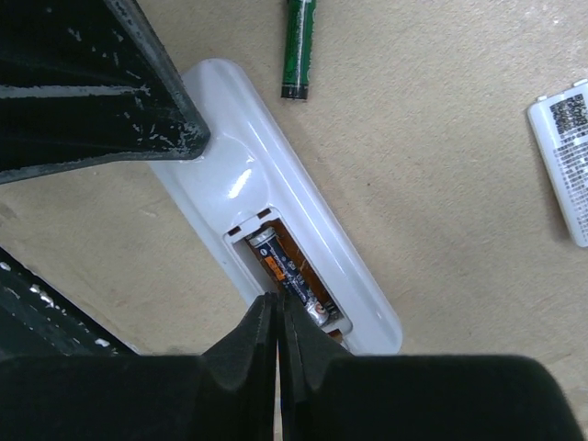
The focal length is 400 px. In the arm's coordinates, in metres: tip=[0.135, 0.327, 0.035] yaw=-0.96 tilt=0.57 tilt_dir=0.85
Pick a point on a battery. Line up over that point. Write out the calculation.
Battery: at (571, 119)
Going straight down, the gripper lands at: (286, 272)
Offset right in the picture ≈ 0.101 m
Offset up in the picture ≈ 0.064 m
Picture right, in the arm's axes = (cos(yaw), sin(yaw)) = (cos(-0.96), sin(-0.96)) = (0.574, -0.819)
Picture up, in the arm's axes = (-sin(yaw), cos(yaw)) = (0.819, 0.574)
Move = offset right * picture right + offset up * picture up = 0.101 * (0.574, -0.819) + 0.064 * (0.819, 0.574) = (0.110, -0.046) m
New position = tip + move = (0.135, 0.327) + (0.110, -0.046) = (0.245, 0.281) m
Distance to move = sqrt(0.110^2 + (-0.046)^2) = 0.119 m
Lined up before moving (within 0.02 m)? 0.119 >= 0.02, so no
